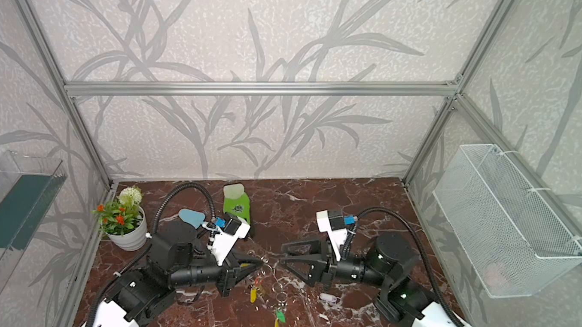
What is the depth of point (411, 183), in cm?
124.8
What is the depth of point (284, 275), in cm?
97.4
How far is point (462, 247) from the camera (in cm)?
80.8
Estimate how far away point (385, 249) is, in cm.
52.5
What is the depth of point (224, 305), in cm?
91.4
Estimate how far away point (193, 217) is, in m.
1.115
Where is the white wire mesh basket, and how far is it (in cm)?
(513, 242), 64.6 cm
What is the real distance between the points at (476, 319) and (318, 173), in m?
0.688
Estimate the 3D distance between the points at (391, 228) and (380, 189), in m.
0.180
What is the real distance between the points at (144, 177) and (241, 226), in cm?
81.3
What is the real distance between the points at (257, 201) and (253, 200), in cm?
1.5
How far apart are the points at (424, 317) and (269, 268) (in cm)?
28.2
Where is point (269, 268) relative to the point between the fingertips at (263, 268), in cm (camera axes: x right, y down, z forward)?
1.1, 0.2, 0.9
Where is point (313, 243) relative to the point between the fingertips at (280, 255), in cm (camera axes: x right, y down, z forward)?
6.6, -2.2, 0.5
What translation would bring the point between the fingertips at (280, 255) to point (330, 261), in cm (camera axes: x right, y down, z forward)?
8.7, 0.6, -4.2
